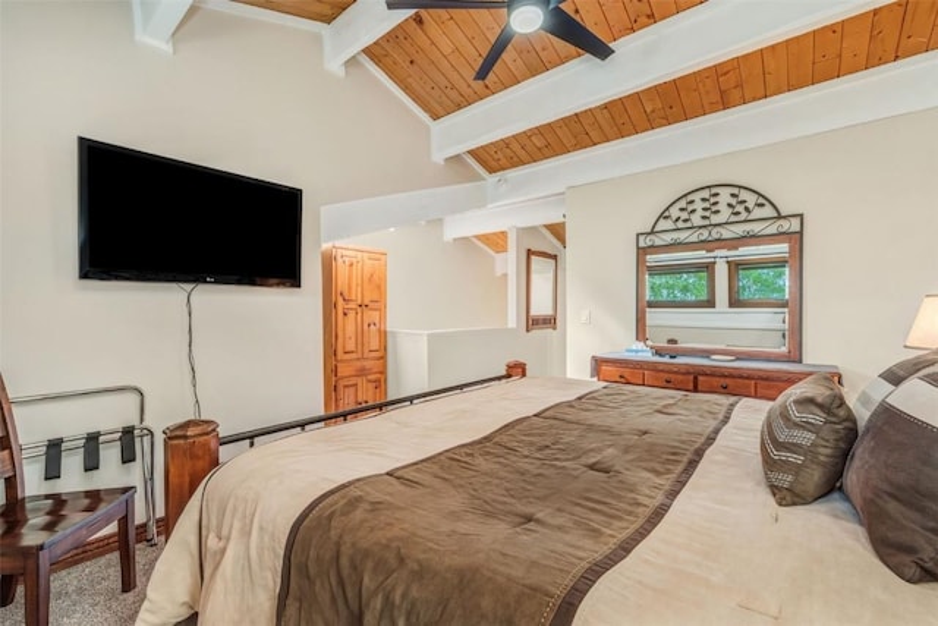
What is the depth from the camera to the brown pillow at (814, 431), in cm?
107.5
